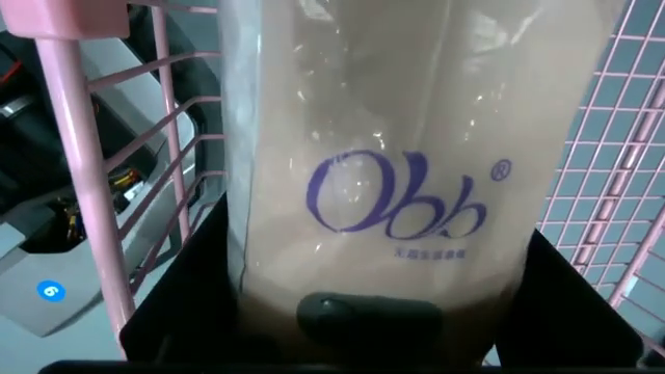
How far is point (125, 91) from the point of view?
53.2 centimetres

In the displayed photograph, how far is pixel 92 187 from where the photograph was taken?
103mm

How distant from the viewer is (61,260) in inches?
24.72

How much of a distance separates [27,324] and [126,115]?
0.504 m

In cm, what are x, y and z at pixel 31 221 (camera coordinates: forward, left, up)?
(71.3, 62.9, -7.1)

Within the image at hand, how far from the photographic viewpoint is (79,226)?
2.229 feet

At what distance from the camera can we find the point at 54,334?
724 mm

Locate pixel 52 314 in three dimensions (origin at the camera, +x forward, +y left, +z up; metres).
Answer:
(0.680, 0.558, -0.253)

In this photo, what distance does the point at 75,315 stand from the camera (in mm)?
686

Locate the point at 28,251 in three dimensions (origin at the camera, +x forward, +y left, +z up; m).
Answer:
(0.633, 0.565, -0.119)

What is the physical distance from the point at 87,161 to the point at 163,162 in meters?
0.531

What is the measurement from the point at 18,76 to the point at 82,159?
2.035ft

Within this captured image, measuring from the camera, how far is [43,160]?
595mm

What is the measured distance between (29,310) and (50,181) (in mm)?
277

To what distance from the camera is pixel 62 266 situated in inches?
24.89

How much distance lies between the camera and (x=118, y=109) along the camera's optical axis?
54.6 cm
